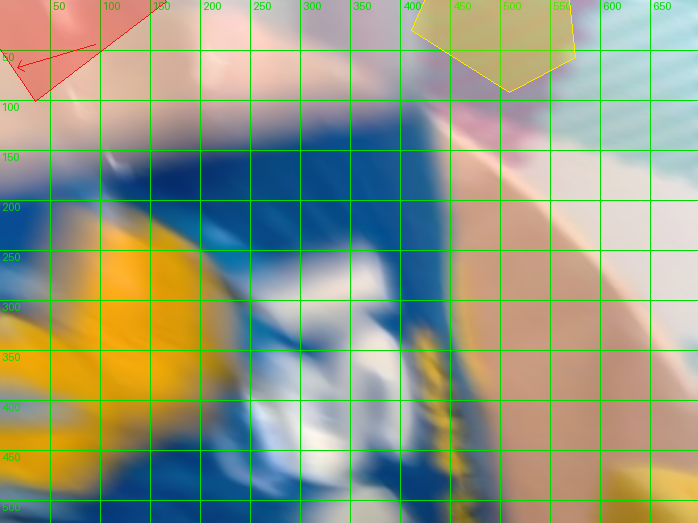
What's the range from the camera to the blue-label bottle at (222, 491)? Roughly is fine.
7 centimetres

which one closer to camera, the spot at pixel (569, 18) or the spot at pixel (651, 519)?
The spot at pixel (651, 519)

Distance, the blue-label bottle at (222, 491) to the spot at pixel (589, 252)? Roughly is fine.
13 centimetres

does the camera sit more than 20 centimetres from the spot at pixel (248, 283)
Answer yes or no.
No

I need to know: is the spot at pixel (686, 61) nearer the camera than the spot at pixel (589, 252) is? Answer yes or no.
No

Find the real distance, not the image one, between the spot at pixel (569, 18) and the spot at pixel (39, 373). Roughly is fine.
23 centimetres

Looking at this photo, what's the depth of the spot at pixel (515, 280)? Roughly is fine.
19 centimetres

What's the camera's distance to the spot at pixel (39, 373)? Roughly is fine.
7 centimetres

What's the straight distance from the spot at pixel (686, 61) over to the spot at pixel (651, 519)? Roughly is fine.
20 centimetres

